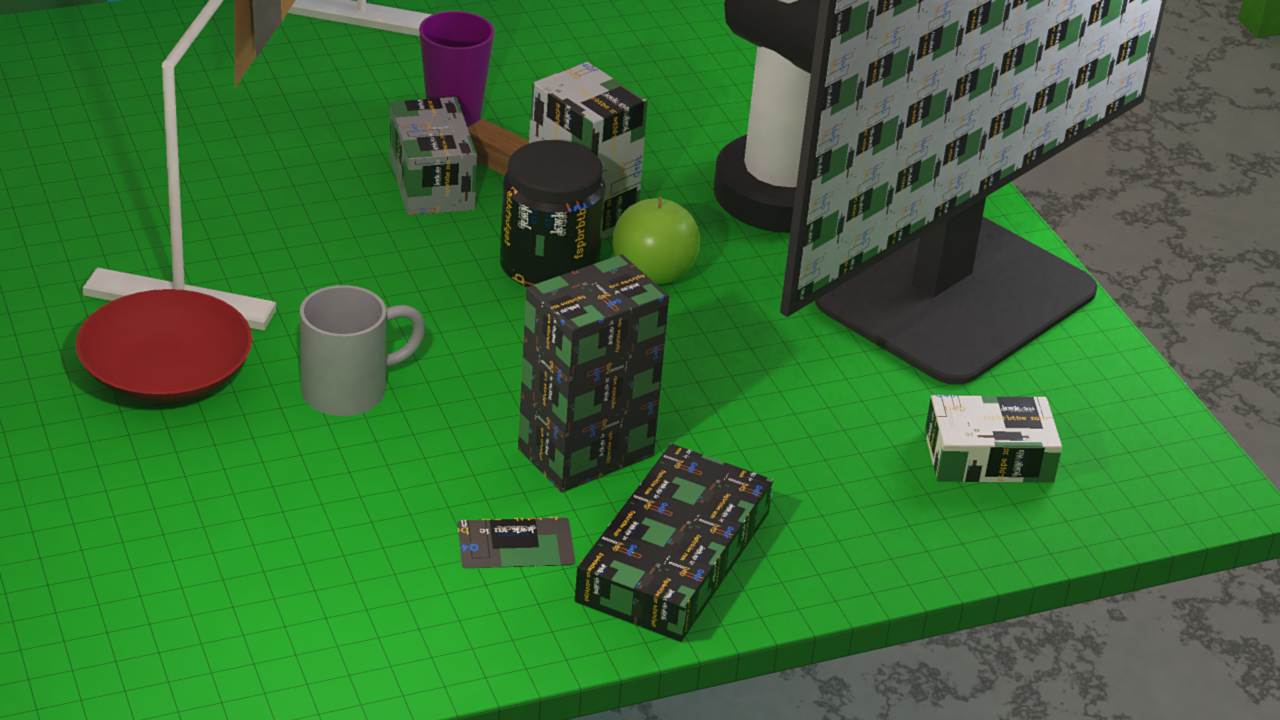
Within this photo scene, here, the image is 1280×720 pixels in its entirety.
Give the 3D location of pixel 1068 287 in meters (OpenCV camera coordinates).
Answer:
(0.378, -0.064, 2.221)

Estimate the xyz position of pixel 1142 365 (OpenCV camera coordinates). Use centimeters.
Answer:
(43.0, 0.5, 215.4)

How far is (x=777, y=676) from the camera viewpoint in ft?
10.22

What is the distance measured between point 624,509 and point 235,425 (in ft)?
1.09

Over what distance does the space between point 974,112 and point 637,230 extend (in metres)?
0.30

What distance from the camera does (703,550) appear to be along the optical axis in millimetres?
1871

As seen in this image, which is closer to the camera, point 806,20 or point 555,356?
point 555,356

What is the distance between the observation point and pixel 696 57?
250.9 centimetres

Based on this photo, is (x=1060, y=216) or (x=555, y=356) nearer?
(x=555, y=356)

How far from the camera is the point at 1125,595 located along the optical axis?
3279 mm

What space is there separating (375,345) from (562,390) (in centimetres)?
17.7

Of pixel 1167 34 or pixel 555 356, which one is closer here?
pixel 555 356

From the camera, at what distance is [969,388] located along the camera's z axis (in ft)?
6.92

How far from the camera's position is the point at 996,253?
7.397 feet

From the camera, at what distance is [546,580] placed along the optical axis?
1.89 metres

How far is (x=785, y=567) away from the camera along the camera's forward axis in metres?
1.92

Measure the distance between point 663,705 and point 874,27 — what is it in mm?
1360
